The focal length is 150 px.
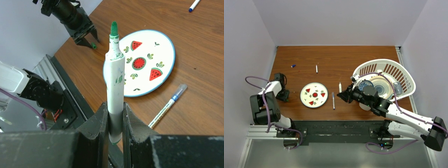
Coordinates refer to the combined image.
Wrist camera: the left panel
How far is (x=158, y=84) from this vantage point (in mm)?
343

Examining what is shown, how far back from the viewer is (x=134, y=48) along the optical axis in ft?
1.439

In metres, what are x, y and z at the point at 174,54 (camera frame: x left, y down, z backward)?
(-0.150, -0.070, -0.349)

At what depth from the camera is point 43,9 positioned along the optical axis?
1.220ft

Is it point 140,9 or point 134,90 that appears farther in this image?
point 140,9

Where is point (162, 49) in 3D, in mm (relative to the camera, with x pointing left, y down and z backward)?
(-132, -91, -385)

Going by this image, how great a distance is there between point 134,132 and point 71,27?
17.60 inches

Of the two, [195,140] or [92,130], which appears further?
[92,130]

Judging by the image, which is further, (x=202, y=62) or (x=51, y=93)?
(x=51, y=93)

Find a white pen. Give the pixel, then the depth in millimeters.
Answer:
(114,78), 99 millimeters

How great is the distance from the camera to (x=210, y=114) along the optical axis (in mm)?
281

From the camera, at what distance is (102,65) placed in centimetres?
48.9

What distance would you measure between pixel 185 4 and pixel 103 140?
0.481 m

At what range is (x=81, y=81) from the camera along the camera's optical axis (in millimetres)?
509

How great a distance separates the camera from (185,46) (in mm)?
367

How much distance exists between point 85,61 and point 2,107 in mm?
463

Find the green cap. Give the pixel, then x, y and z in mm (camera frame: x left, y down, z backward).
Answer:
(94, 45), at (64, -138, -540)

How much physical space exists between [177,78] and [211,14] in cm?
18.8

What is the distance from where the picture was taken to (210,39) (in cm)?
34.0
